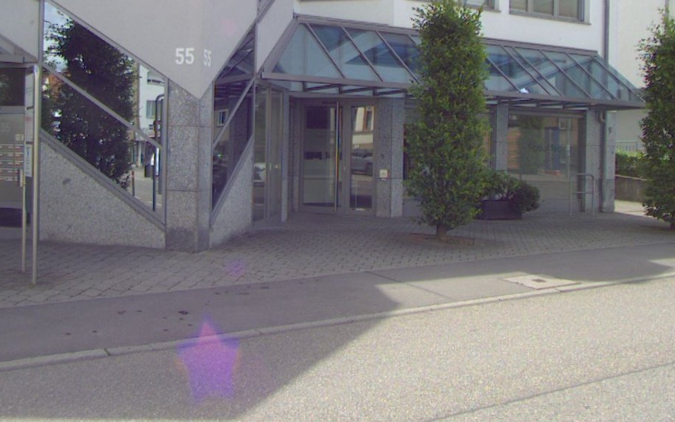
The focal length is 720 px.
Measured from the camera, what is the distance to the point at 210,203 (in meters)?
9.59

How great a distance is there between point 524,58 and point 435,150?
565cm

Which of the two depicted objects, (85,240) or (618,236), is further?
(618,236)

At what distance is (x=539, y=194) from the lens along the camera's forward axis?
711 inches

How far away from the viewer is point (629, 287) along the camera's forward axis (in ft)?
28.8

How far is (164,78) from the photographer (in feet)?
29.4

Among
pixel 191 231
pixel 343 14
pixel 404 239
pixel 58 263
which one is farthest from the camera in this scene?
pixel 343 14

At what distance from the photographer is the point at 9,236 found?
366 inches

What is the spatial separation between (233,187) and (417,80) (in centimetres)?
359

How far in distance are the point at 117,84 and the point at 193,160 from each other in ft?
12.9

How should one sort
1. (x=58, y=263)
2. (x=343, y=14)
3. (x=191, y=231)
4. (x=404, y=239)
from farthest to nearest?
(x=343, y=14) → (x=404, y=239) → (x=191, y=231) → (x=58, y=263)

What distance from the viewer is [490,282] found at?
8615 millimetres

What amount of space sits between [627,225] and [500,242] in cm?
426

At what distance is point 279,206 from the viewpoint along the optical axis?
531 inches

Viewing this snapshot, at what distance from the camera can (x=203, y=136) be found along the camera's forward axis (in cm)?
932

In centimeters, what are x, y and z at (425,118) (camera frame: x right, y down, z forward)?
(141, -145, 1196)

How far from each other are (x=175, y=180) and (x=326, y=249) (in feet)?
7.37

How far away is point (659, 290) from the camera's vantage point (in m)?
8.56

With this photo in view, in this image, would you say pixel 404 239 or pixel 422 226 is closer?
pixel 404 239

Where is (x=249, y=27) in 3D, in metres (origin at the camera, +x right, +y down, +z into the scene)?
(-1.38, -2.77, 11.09)

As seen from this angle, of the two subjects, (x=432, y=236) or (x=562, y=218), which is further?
(x=562, y=218)

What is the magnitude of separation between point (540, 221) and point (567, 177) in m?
2.89

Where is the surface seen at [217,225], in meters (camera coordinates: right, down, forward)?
(-1.70, 0.19, 10.08)
